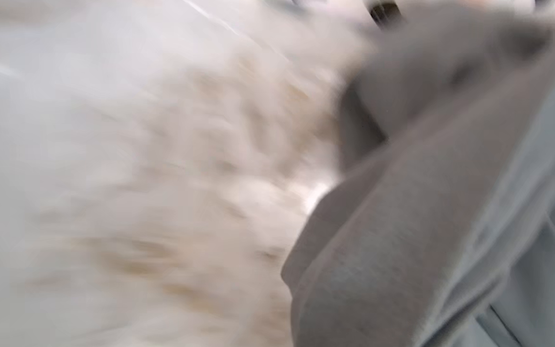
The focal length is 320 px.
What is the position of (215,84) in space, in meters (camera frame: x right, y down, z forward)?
(-0.038, -0.051, 0.231)

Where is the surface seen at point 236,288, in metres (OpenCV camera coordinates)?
(-0.022, 0.061, 0.177)

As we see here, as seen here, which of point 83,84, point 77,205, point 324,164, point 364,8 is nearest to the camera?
point 77,205

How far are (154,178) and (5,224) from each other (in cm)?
6.4

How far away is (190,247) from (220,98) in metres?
0.095

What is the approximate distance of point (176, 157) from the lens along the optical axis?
0.656 ft

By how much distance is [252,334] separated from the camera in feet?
0.555

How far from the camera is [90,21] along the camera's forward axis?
0.722 ft

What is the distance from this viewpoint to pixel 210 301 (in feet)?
0.560

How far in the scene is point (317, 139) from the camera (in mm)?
240

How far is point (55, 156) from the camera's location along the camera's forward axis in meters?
0.181

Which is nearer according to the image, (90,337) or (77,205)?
(90,337)

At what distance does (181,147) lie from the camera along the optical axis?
0.668 feet

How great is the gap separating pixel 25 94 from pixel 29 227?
0.215ft

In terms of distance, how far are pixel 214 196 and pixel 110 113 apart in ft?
0.224

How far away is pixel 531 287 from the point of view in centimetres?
17.9

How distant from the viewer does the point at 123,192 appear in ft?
0.599

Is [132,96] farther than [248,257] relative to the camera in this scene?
Yes

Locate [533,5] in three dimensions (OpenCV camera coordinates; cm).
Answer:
(28.1, -17.1, 34.7)

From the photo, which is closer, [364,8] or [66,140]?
[66,140]

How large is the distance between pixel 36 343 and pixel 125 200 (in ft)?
0.230

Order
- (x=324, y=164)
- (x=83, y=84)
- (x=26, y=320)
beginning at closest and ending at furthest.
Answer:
(x=26, y=320) < (x=83, y=84) < (x=324, y=164)

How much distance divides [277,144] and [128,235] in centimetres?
10.4
